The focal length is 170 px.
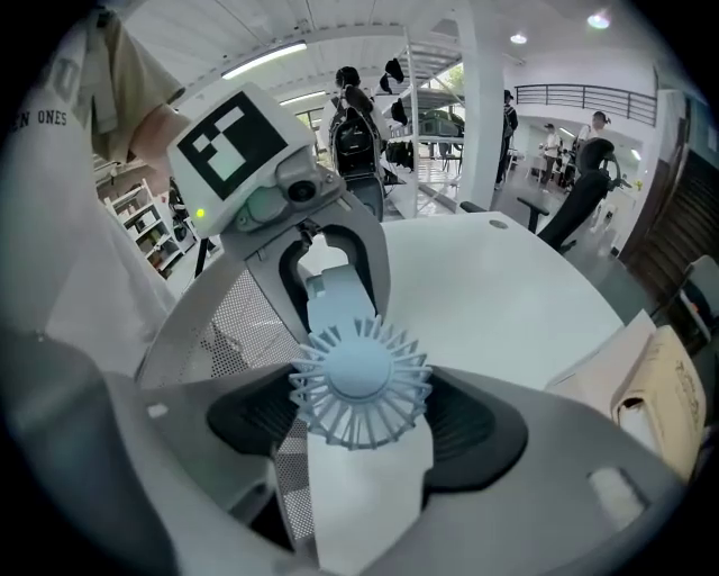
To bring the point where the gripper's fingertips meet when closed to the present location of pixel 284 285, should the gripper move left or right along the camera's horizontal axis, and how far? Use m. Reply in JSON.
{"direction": "left", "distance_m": 0.054}

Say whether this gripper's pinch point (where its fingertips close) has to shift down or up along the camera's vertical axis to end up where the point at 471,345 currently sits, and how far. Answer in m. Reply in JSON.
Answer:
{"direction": "down", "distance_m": 0.031}

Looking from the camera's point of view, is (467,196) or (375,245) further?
(467,196)

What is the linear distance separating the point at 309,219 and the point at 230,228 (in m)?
0.058

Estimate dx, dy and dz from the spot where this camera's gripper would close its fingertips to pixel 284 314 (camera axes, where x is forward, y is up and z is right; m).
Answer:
(0.017, 0.027, -0.055)

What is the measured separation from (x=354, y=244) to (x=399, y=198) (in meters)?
2.716

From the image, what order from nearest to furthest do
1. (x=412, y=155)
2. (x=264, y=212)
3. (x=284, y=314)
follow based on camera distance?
(x=264, y=212), (x=284, y=314), (x=412, y=155)

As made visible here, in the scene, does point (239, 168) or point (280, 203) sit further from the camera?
point (280, 203)

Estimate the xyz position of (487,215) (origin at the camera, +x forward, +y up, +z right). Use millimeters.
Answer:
(444, 208, 388)

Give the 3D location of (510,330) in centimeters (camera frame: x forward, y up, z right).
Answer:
(19.4, -7.0, 21.2)

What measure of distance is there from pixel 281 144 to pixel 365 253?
9.2 centimetres

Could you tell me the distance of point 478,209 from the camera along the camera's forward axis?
2.208 ft

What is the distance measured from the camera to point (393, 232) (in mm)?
416

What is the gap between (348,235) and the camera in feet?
0.435

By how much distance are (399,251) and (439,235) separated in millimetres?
121

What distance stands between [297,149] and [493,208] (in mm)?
3061

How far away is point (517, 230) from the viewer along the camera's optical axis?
0.374 meters

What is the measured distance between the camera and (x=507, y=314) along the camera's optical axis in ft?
0.700

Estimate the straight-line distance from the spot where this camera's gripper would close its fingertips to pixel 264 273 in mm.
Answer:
90

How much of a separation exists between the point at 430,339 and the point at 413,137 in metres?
1.579

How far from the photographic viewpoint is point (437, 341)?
8.09 inches

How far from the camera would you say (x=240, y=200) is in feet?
0.276

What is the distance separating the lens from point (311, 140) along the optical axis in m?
0.079

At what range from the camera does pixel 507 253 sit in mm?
312

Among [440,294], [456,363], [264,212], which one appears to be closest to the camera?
[264,212]

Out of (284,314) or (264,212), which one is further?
(284,314)

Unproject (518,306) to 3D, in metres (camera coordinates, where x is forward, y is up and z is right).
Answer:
(0.218, -0.041, 0.253)
